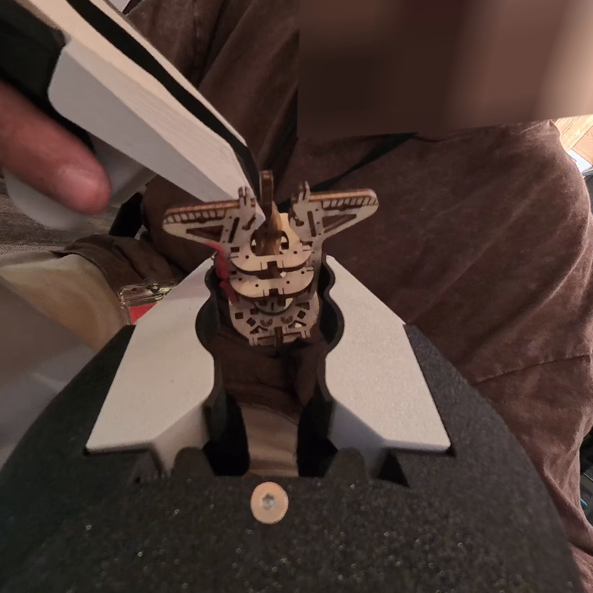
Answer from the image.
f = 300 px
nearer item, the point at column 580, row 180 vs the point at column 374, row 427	the point at column 374, row 427
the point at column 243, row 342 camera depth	35.5 cm
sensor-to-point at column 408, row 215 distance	28.7 cm
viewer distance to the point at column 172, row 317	9.4 cm
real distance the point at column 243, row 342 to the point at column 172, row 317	26.7 cm
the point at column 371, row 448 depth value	6.7 cm
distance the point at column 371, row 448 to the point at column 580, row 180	33.0 cm
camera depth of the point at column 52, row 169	7.3 cm
